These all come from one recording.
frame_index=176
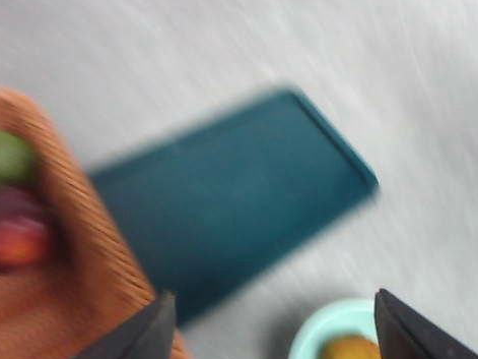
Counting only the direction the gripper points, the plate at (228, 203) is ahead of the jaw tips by 29.4 cm.
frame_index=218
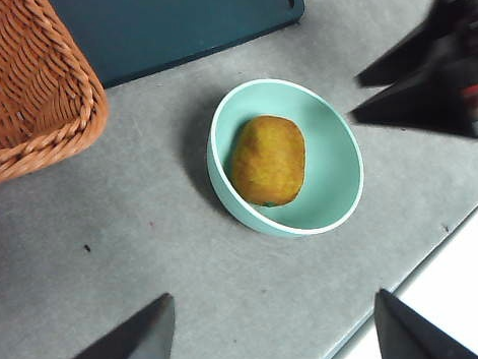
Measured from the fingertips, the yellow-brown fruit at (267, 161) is 21.1 cm away.
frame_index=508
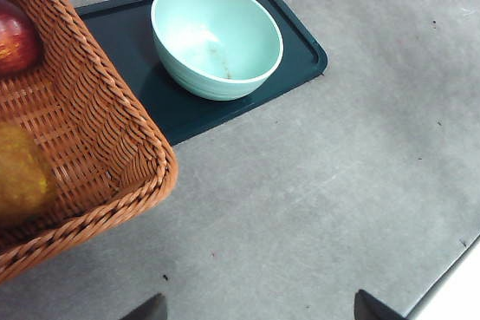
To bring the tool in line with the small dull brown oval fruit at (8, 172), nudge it left.
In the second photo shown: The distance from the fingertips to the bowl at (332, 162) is 25.9 cm.
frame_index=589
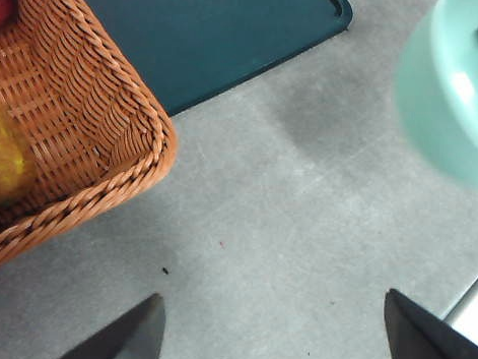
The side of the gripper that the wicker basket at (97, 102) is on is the left.
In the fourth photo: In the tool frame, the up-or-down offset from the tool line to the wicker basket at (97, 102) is 2.2 cm up.
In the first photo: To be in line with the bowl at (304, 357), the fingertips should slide 2.1 cm to the right.
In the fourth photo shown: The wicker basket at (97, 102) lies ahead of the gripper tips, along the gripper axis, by 19.7 cm.
